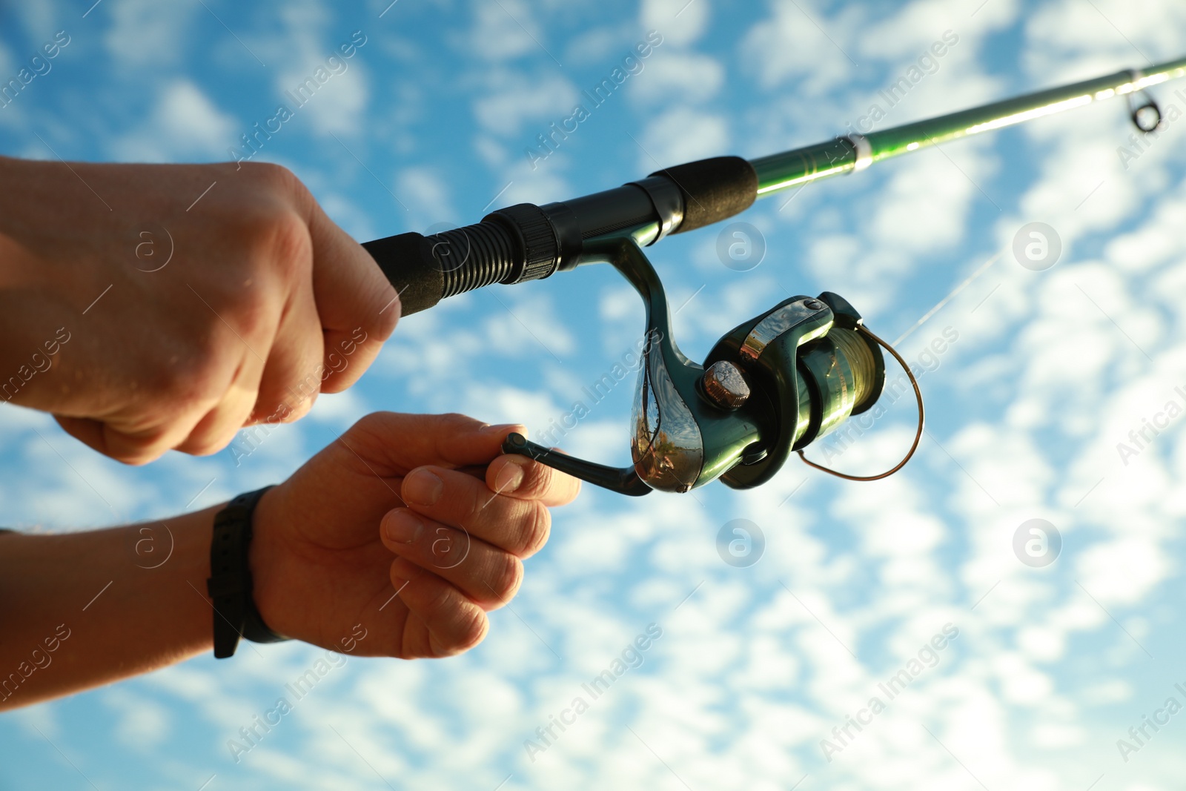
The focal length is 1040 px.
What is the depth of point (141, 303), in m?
0.208
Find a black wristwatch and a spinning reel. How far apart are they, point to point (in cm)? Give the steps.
Black wristwatch: at (235, 577), depth ≈ 45.2 cm
Spinning reel: at (734, 391), depth ≈ 32.8 cm
Gap across the image ≈ 21.5 cm
Depth gap = 45.2 − 32.8 = 12.4 cm
Total distance = √(gap across the image² + depth gap²) = √(21.5² + 12.4²) = 24.8 cm
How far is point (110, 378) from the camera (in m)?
0.205
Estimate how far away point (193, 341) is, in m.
0.210
